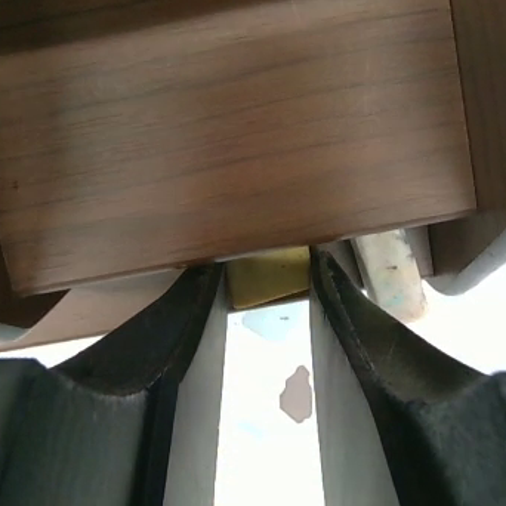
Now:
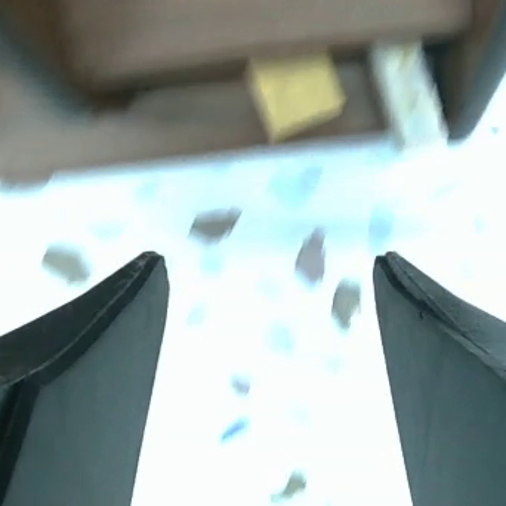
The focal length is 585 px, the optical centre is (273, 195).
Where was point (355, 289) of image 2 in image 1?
hidden
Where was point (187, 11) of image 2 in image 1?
[140, 213]
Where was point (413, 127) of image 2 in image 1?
[409, 304]
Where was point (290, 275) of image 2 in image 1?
[276, 416]
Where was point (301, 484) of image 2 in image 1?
out of view
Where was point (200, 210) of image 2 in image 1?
hidden
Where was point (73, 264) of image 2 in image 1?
hidden
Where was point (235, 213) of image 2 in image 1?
hidden
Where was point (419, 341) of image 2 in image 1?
on the gripper
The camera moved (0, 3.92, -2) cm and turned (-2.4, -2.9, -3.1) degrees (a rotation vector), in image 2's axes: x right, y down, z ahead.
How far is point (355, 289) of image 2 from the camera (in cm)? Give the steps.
Same point in image 1: hidden, so can't triangulate
Depth by eye ≈ 22.8 cm
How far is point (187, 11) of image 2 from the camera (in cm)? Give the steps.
Same point in image 1: (140, 213)
Lens distortion: small
With the camera's turn undone = (140, 213) rotated by (2.4, 2.9, 3.1) degrees = (171, 182)
Shift in y = 182 − 11 = 171 px
Pixels from centre = 182 − 195 = -13 px
Depth = (focal length × move down − pixels from centre × move ahead) / shift = (585 × 3.92 − (-13) × (-2)) / 171 = (2293.2 − 26) / 171 = 2267.2 / 171 = 13.3 cm
